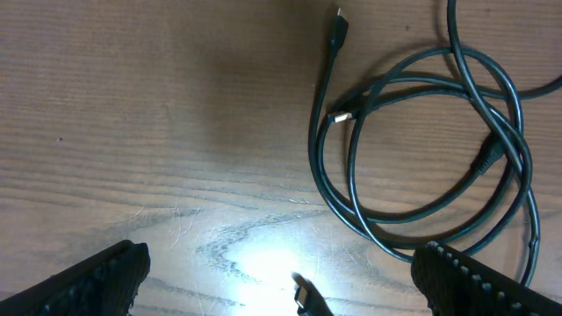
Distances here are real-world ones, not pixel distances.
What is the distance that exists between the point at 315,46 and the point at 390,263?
19.0 centimetres

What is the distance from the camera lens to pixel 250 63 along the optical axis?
222mm

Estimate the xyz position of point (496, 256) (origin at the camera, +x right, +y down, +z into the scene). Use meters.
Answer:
(0.185, 0.086, 0.245)

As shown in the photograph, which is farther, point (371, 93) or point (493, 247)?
point (493, 247)

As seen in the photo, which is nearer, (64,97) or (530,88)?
(64,97)

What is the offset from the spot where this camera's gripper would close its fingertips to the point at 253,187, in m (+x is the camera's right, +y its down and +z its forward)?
(-0.023, -0.010, 0.133)

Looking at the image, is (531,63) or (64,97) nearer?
(64,97)

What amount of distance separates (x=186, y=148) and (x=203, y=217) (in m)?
0.056

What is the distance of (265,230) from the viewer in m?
0.231

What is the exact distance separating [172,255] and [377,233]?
16.8cm

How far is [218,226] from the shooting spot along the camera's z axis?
22.9 centimetres

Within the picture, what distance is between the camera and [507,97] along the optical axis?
235mm

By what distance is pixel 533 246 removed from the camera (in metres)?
0.244

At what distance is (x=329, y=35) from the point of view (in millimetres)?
225

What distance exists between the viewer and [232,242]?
230mm

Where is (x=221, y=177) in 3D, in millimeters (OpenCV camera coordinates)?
(-49, 15, 226)

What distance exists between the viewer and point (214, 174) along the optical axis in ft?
0.741

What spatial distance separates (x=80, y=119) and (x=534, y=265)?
39.4 centimetres

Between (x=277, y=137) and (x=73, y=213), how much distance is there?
0.562 ft

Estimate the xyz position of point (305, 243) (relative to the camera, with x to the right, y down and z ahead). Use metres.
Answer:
(0.018, 0.070, 0.234)

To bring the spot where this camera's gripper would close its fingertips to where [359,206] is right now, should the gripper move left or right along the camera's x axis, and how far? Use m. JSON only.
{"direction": "right", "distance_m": 0.062}

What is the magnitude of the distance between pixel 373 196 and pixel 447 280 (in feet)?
0.519

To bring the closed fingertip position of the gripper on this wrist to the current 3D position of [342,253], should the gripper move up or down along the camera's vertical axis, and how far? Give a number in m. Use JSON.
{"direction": "down", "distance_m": 0.045}

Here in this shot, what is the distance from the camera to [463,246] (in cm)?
24.3

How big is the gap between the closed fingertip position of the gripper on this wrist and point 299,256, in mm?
148
